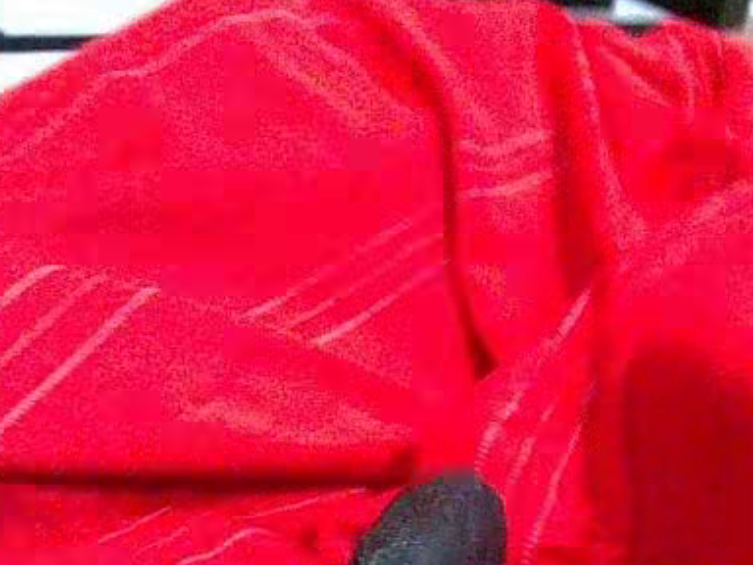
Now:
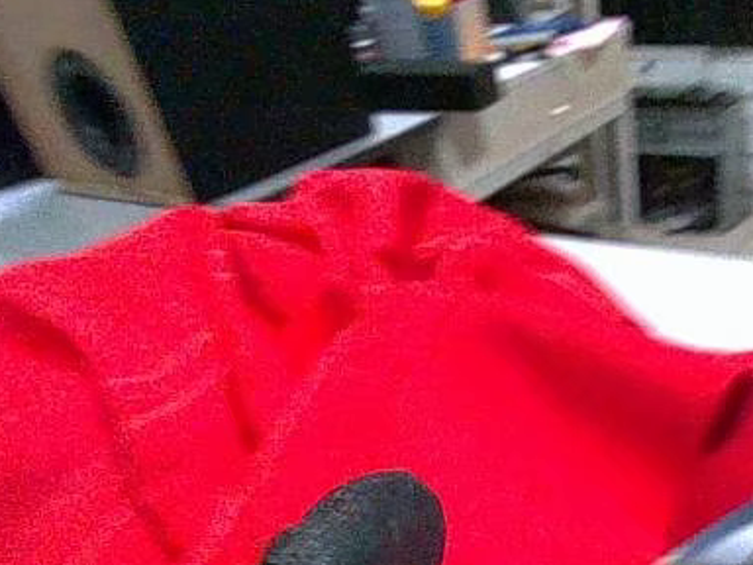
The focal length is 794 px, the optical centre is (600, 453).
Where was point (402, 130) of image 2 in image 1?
[639, 18]
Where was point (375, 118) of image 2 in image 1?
out of view
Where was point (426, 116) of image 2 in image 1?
[659, 14]
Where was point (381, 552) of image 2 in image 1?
on the gripper
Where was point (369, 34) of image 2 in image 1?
out of view
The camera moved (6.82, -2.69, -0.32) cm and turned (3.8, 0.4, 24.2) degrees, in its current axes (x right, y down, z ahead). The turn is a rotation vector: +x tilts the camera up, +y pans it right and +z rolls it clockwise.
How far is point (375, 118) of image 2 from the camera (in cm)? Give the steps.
Same point in image 1: out of view, so can't triangulate
Estimated depth: about 92.5 cm
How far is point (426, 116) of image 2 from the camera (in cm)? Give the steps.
Same point in image 1: (659, 14)
Lens distortion: small
With the camera's turn undone = (659, 14) rotated by (-3.8, -0.4, -24.2) degrees = (483, 94)
Disparity in x = 483 - 426 = 57 px
Pixels from centre = 483 - 600 = -117 px
Depth = (focal length * move right - pixels from centre * move ahead) / disparity = (794 * 6.82 - (-117) * (-0.32)) / 57 = (5415.08 - 37.44) / 57 = 5377.64 / 57 = 94.3 cm
